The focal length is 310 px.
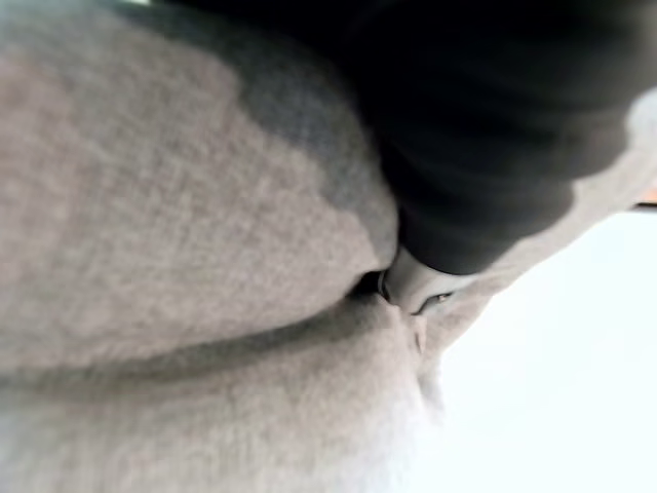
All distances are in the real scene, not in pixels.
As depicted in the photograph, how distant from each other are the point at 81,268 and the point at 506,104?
0.242ft

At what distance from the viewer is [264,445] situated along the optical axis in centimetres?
6.6

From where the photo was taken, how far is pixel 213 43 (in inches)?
1.98

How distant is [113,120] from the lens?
0.047 metres

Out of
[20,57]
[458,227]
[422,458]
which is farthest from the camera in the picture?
[422,458]

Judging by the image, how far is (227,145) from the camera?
53 millimetres

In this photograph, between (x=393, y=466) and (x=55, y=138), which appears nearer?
(x=55, y=138)

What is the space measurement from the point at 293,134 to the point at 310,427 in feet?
0.209

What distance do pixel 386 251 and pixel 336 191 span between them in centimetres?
2.1

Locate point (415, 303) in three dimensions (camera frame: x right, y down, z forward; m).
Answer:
(0.024, 0.015, 0.093)

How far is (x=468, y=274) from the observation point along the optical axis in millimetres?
80

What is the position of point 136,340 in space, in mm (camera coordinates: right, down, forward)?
(-39, 17, 60)

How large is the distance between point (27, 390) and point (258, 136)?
2.41 inches

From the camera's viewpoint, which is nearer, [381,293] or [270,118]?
[270,118]

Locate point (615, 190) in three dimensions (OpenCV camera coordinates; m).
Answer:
(0.067, -0.015, 0.074)

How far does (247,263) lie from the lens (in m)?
0.061

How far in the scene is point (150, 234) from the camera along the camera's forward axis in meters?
0.052

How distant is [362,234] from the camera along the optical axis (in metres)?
0.072

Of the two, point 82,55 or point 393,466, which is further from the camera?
point 393,466

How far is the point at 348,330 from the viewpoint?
0.271ft

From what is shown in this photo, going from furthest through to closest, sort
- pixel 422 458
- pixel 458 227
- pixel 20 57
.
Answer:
pixel 422 458, pixel 458 227, pixel 20 57

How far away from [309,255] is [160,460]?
0.154ft
